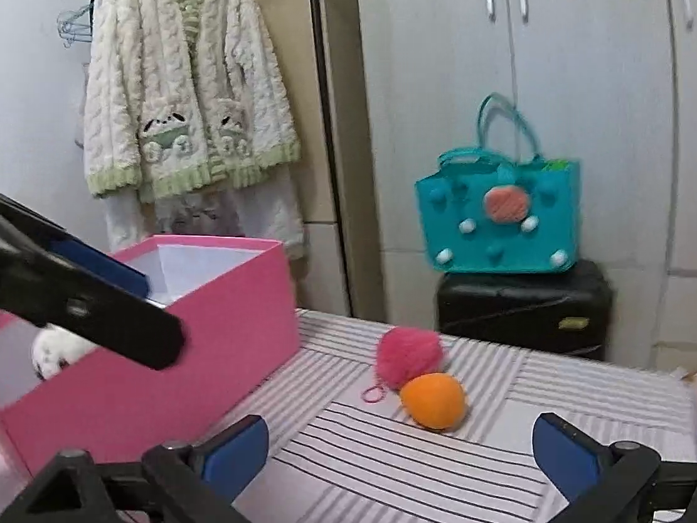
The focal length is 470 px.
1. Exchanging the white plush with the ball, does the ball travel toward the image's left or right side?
left
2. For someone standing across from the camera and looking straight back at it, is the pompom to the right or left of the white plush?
left
